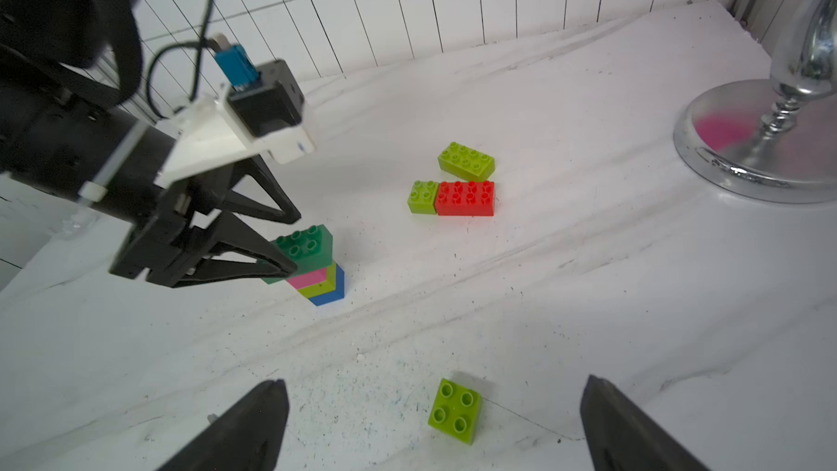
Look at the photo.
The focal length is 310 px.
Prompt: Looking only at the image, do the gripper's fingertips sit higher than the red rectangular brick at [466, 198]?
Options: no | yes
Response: no

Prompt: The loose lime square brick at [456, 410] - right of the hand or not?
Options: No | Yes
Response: Yes

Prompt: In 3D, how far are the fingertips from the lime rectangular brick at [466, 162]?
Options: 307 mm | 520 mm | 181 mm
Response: 307 mm

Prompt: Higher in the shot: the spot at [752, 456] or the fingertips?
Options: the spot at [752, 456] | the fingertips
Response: the fingertips

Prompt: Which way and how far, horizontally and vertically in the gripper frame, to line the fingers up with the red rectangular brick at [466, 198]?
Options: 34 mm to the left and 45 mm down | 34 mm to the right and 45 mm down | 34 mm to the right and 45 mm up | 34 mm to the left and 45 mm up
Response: 34 mm to the right and 45 mm down

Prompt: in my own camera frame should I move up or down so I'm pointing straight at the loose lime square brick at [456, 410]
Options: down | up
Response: down

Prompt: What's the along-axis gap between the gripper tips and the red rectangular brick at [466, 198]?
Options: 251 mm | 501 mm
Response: 251 mm

